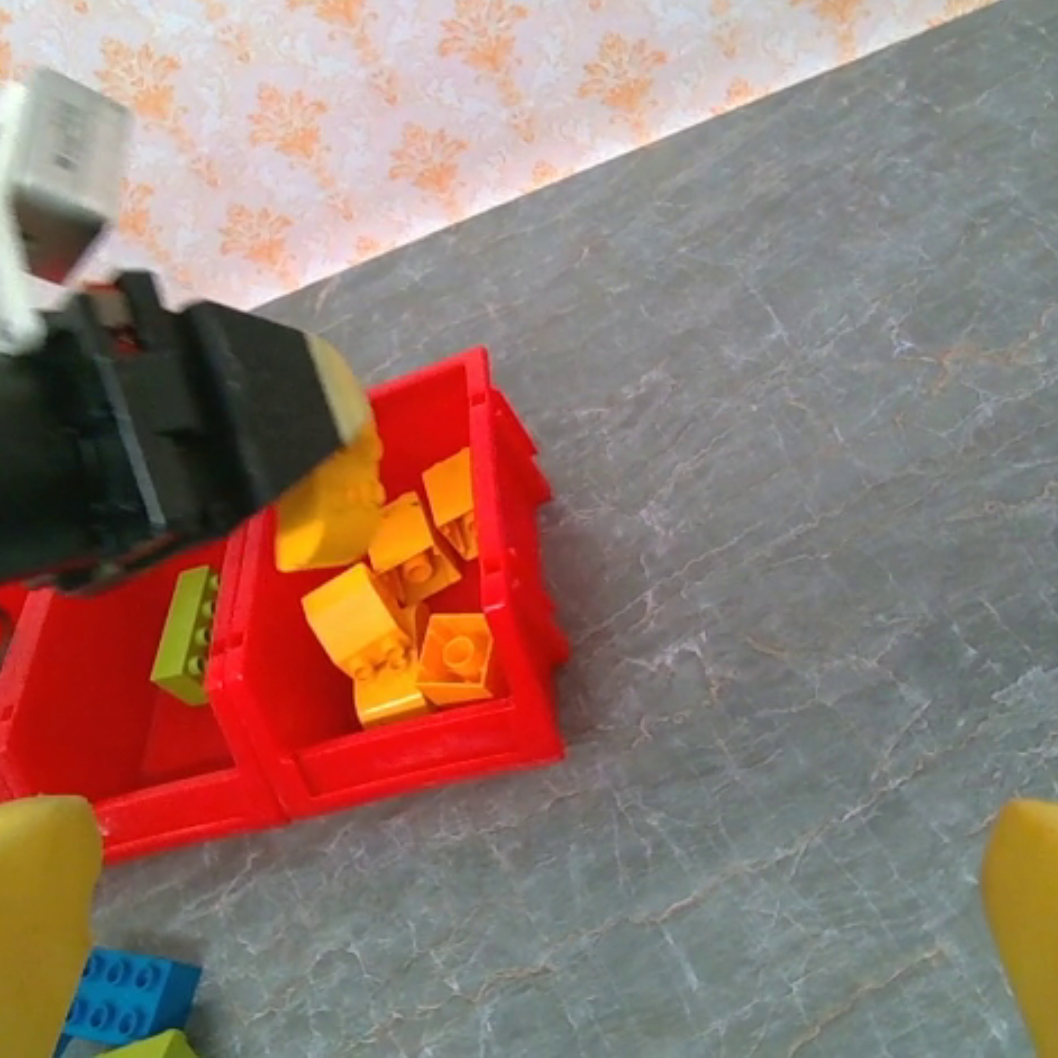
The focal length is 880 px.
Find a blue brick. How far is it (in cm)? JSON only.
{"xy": [135, 996], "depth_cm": 35.0}
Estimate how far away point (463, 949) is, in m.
0.330
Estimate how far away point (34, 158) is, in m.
0.222
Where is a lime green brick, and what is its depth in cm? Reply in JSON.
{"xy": [180, 663], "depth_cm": 42.2}
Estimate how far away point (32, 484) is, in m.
0.203
